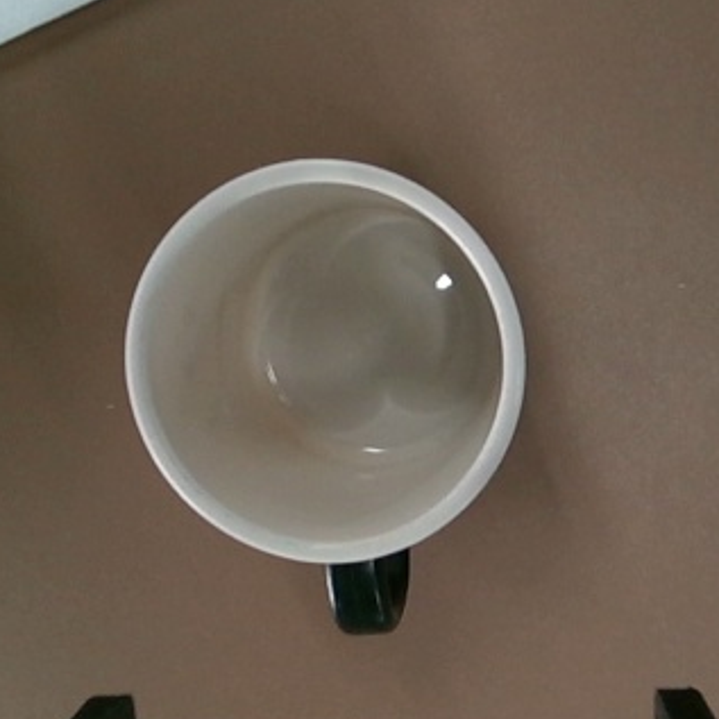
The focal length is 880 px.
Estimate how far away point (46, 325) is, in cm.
29.6
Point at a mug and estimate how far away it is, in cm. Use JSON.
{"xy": [325, 361], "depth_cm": 29.3}
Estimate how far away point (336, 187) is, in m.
0.27
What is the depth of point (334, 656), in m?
0.30
